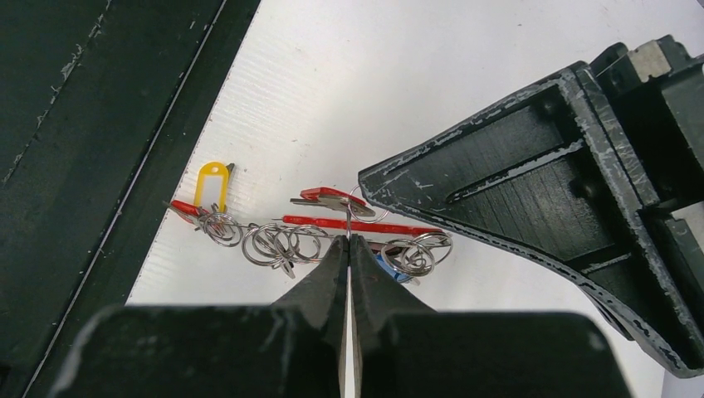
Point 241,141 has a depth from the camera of 289mm.
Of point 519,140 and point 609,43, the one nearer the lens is point 519,140.
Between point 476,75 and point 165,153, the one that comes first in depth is point 165,153.
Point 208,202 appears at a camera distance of 276mm.
